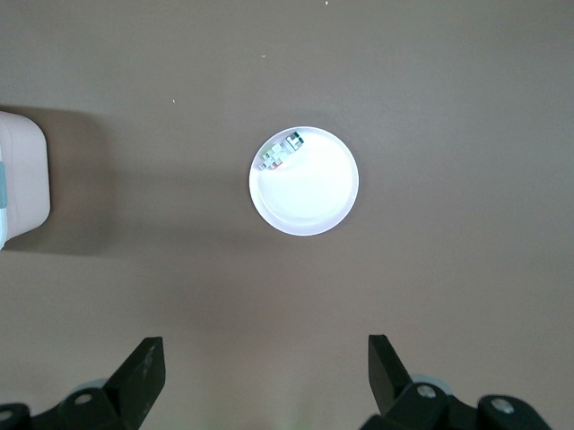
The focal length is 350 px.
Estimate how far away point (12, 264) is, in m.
0.64
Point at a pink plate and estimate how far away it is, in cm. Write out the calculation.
Location: (314, 197)
Edge pixels: (248, 181), (358, 181)
Size in pixels = 358 - 248 = 110 px
Physical size ~ 18.6 cm
Depth = focal length * physical size / size in pixels = 350 * 18.6 / 110 = 59.2 cm
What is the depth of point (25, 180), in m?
0.53
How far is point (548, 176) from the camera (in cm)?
59.3
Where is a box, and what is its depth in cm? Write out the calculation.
Location: (22, 179)
Edge pixels: (25, 117), (25, 232)
Size in pixels = 232 - 117 = 115 px
Physical size ~ 18.6 cm
Depth = focal length * physical size / size in pixels = 350 * 18.6 / 115 = 56.6 cm
